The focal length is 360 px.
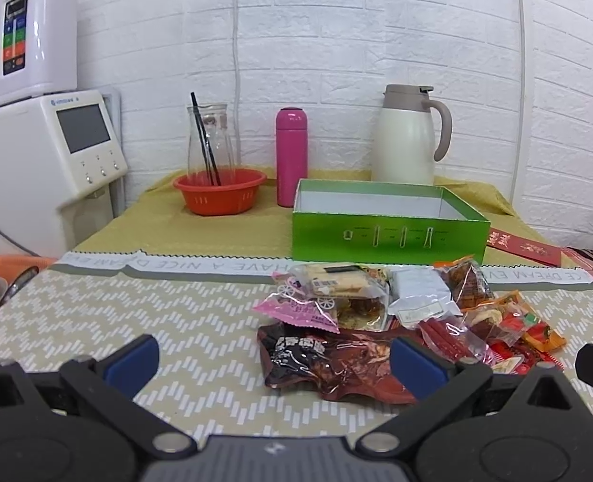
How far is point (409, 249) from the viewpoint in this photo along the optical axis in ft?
1.494

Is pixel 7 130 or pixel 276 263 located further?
pixel 7 130

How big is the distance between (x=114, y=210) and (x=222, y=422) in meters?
0.746

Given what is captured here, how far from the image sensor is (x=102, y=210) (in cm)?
74.6

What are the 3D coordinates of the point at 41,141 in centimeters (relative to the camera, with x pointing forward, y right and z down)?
(52.1, -47.4, -19.3)

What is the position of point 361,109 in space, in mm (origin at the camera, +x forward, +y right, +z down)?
(712, 140, -279)

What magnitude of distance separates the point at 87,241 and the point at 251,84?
0.457 metres

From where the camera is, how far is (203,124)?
0.606 m

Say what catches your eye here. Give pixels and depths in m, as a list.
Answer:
- dark maroon foil pouch [329, 365]: 0.267 m

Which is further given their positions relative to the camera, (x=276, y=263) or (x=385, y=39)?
(x=385, y=39)

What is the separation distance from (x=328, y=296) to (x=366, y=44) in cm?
58.7

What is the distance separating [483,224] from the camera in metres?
0.436

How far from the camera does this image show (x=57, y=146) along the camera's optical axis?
0.532m

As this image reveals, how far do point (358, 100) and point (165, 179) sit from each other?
0.468m

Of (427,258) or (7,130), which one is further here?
(7,130)

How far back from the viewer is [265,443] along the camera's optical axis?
0.058 metres

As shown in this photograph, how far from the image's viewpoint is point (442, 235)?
44.5cm

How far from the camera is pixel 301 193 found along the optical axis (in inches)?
25.27
